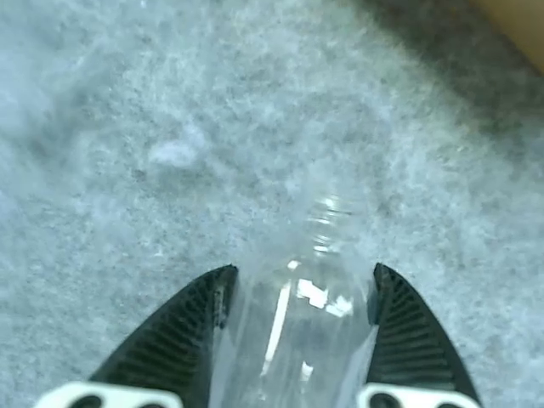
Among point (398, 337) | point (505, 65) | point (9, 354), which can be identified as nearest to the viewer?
point (398, 337)

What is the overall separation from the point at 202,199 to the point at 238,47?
4.8cm

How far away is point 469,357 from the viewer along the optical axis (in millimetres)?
144

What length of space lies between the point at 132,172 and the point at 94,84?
0.092ft

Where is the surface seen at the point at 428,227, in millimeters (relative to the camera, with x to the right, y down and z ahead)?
(49, 8, 127)

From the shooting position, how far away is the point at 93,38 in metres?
0.11

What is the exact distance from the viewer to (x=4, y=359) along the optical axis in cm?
14.5

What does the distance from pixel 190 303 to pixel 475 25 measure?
11.1 cm

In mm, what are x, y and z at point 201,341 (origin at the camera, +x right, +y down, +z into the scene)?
(-19, 33, 94)

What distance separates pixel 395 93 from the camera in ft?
0.37

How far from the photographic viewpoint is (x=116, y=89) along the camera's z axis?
115 millimetres

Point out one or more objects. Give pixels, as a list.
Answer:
- clear bottle (298, 339)

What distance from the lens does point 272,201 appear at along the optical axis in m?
0.12

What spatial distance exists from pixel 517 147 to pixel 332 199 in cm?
5.9

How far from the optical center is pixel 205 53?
0.366 ft

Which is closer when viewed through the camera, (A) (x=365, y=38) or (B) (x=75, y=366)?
(A) (x=365, y=38)

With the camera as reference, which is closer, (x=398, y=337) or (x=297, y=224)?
(x=398, y=337)

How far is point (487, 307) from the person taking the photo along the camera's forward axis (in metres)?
0.14
